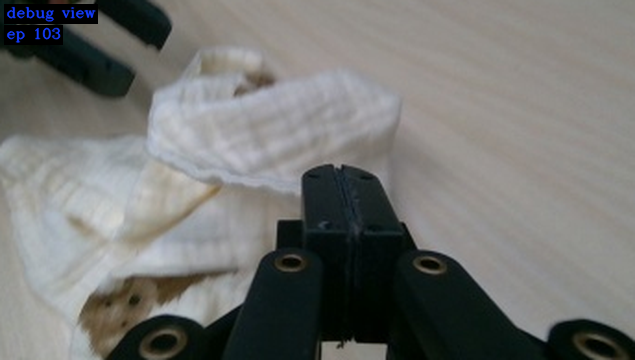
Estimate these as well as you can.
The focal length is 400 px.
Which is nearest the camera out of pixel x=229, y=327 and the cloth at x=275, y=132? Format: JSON {"estimate": "pixel x=229, y=327"}
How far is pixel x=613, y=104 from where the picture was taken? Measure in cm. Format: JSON {"estimate_cm": 23.2}
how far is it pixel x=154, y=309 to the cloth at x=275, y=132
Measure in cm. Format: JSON {"estimate_cm": 8.9}
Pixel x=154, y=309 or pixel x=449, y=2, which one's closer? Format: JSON {"estimate": "pixel x=154, y=309"}
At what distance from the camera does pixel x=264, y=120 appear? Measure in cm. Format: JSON {"estimate_cm": 16.6}
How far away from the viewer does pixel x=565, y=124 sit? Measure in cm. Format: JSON {"estimate_cm": 22.5}
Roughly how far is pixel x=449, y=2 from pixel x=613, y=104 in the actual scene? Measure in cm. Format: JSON {"estimate_cm": 12.9}
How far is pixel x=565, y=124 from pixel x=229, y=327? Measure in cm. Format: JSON {"estimate_cm": 22.8}
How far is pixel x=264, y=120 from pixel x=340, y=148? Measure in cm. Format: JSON {"estimate_cm": 3.4}
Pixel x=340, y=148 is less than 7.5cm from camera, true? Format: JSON {"estimate": false}
